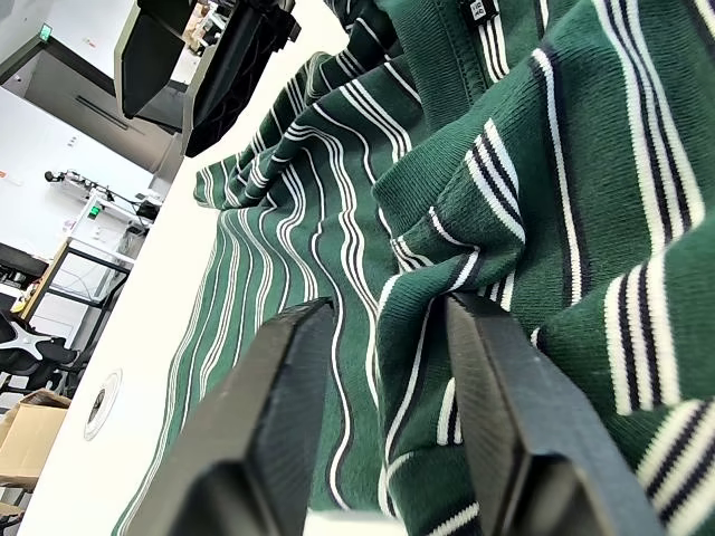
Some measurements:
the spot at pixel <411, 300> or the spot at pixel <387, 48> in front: The spot at pixel <411, 300>.
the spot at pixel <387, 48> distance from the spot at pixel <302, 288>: 127 millimetres.
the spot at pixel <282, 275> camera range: 190 millimetres.
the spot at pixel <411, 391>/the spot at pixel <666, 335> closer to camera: The spot at pixel <666, 335>.
